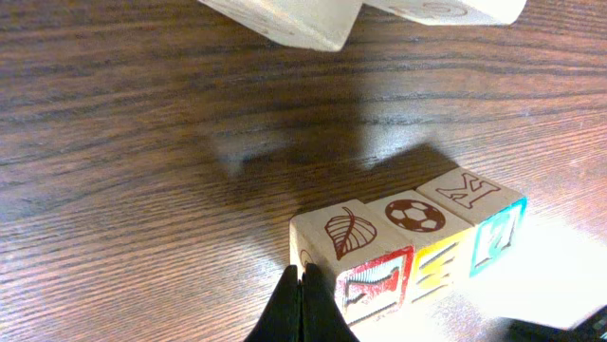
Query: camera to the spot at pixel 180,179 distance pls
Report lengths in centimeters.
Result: About 8.5 centimeters.
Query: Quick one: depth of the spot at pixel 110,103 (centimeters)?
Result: About 7.1 centimeters.
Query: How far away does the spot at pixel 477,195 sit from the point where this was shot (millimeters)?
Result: About 123 millimeters.
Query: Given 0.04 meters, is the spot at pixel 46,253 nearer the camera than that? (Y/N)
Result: N.
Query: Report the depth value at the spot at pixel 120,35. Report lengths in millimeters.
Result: About 67 millimeters.
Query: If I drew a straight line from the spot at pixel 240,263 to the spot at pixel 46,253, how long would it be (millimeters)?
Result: About 53 millimeters.
